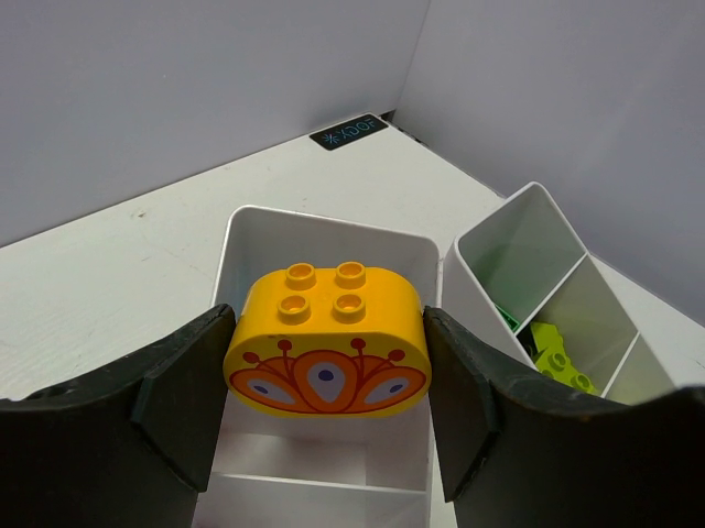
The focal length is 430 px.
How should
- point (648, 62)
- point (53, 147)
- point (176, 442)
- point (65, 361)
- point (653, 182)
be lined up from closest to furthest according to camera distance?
point (176, 442), point (65, 361), point (53, 147), point (648, 62), point (653, 182)

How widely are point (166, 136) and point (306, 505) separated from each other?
300 mm

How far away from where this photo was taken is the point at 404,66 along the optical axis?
54.7 cm

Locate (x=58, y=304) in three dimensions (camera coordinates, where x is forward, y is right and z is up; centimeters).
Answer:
(28.4, -18.9, -2.4)

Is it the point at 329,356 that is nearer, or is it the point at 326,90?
the point at 329,356

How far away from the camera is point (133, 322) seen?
28.6 centimetres

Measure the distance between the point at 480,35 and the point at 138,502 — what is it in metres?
0.536

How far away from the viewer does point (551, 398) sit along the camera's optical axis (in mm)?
71

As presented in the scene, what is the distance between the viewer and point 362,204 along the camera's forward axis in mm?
422

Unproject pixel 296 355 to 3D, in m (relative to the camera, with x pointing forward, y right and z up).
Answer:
(0.119, -0.013, -0.024)

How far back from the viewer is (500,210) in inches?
9.06

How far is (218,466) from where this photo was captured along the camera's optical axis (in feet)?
0.775

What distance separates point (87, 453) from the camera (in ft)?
0.209

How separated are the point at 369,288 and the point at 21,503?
0.314 feet

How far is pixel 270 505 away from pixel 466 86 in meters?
0.497

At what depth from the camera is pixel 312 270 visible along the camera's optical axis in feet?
0.444

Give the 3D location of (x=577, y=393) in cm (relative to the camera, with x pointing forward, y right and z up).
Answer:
(7.6, 4.2, -2.2)

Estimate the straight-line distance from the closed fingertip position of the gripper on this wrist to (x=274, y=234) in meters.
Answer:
0.063

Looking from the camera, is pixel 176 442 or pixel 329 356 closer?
pixel 176 442

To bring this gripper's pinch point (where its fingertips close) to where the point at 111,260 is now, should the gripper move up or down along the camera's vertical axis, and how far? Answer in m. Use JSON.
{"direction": "up", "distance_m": 0.023}

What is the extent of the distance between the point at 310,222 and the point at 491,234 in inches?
4.60

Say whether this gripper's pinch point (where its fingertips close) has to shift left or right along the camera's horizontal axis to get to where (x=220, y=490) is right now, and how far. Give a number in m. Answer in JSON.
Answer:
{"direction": "left", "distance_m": 0.041}

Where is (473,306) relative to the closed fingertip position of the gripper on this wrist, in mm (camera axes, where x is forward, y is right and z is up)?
(54, 66, -1)

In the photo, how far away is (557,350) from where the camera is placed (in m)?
0.267

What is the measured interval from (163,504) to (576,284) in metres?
0.253

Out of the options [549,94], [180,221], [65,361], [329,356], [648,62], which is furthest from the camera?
[549,94]

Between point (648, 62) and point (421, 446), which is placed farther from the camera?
point (648, 62)
